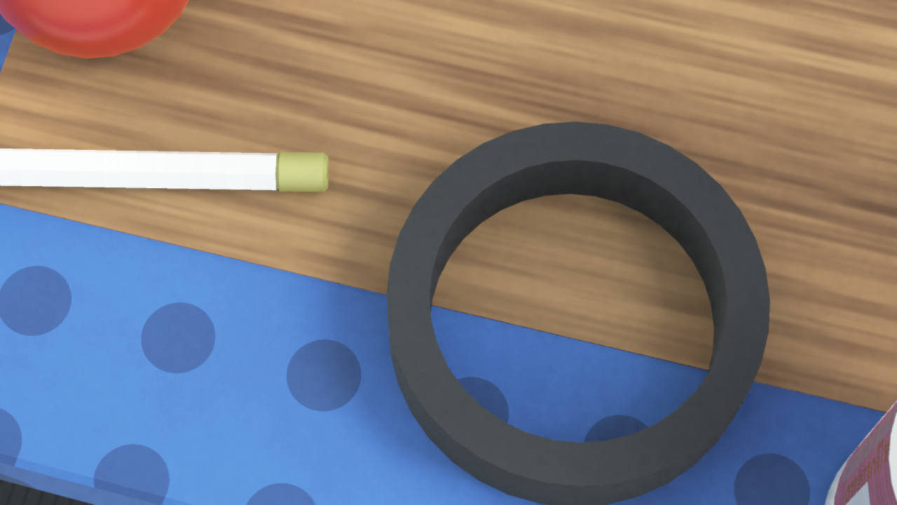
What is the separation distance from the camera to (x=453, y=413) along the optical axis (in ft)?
1.557

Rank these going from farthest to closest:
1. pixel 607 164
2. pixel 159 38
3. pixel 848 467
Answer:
1. pixel 159 38
2. pixel 607 164
3. pixel 848 467

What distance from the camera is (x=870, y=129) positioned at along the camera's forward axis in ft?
1.733

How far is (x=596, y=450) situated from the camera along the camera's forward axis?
472 mm

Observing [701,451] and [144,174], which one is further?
[144,174]

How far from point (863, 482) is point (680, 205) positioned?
0.092m

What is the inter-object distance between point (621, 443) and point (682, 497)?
0.032 m

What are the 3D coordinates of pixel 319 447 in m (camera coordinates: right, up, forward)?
(-0.034, -0.051, 0.497)

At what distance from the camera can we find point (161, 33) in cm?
51.7

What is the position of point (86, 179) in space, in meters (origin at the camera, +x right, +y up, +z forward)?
(-0.098, 0.020, 0.513)

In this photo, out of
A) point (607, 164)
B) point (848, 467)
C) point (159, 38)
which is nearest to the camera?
point (848, 467)

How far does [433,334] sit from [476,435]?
2.8 centimetres

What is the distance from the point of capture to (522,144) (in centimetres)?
50.0

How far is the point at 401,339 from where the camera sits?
481 millimetres

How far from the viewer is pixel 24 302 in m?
0.510

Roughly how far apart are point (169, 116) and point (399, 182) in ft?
0.219

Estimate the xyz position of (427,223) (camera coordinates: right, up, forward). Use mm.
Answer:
(-6, 8, 492)

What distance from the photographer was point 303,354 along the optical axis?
505mm

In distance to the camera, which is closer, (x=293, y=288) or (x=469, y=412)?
(x=469, y=412)

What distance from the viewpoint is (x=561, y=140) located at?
1.641ft

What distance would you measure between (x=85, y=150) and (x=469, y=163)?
10.6 cm

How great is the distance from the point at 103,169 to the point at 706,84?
16.8cm
